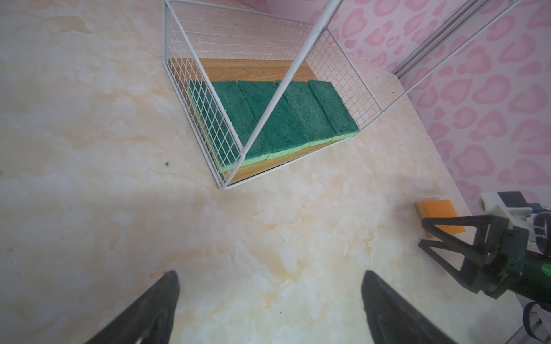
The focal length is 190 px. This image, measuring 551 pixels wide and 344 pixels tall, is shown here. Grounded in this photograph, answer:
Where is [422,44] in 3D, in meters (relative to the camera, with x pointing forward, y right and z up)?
(0.651, 0.522, 0.404)

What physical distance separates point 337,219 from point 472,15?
0.743 metres

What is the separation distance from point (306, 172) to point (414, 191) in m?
0.296

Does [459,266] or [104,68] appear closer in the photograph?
[104,68]

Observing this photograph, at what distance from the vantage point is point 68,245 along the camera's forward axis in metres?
0.160

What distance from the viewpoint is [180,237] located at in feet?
0.648

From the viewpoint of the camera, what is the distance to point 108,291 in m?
0.159

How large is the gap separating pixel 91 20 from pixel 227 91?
198 millimetres

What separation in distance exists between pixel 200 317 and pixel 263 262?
77mm

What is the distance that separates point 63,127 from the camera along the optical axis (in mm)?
192

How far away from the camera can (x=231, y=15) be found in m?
0.402

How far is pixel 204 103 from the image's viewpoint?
0.235 meters

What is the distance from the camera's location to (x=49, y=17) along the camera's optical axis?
0.232 meters

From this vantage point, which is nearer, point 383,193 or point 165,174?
point 165,174

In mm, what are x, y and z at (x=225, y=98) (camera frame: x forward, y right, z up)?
(255, -57, 91)

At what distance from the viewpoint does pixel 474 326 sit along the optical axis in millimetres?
336

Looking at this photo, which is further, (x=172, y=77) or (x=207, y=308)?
(x=172, y=77)

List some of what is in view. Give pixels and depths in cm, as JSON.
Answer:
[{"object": "worktop", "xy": [89, 119], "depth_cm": 20.5}]
